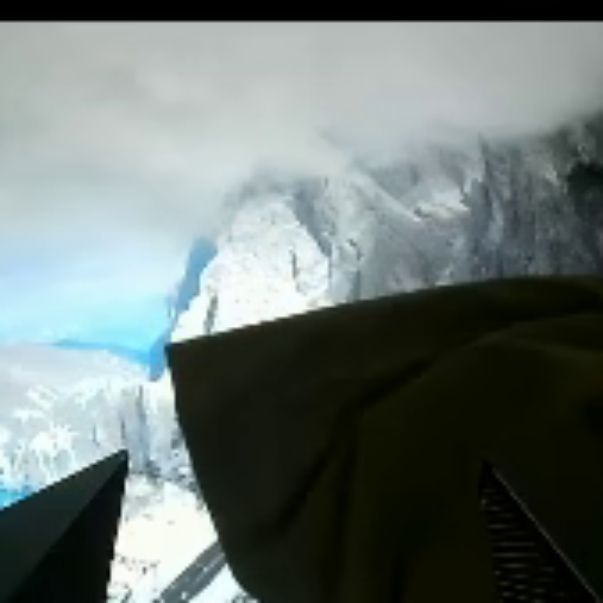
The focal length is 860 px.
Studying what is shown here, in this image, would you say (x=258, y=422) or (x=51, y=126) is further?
(x=51, y=126)

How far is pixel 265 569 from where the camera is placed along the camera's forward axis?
0.452 meters

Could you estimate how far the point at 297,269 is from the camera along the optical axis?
1.940 ft

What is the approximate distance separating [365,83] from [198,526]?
35.0cm

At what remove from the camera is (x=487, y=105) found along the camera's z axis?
2.108 ft

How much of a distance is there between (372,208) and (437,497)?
0.241 metres

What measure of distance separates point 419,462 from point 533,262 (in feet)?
0.668

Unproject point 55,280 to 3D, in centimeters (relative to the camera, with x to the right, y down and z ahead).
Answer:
(-17.2, -1.5, 59.7)

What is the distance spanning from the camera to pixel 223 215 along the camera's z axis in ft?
2.009

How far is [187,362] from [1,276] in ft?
0.613

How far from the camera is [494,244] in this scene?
1.942 ft

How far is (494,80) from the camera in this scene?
0.652 m

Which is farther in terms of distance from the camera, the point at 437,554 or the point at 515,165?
the point at 515,165

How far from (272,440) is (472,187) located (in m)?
0.257

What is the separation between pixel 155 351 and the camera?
571 millimetres

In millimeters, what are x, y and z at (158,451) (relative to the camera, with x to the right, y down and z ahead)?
(-91, 95, 541)

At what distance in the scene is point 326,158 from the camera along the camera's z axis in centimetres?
62.9

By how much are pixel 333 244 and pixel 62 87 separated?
25.4 cm

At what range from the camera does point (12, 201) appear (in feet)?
2.055

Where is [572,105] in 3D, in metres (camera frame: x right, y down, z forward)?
(0.199, -0.144, 0.639)
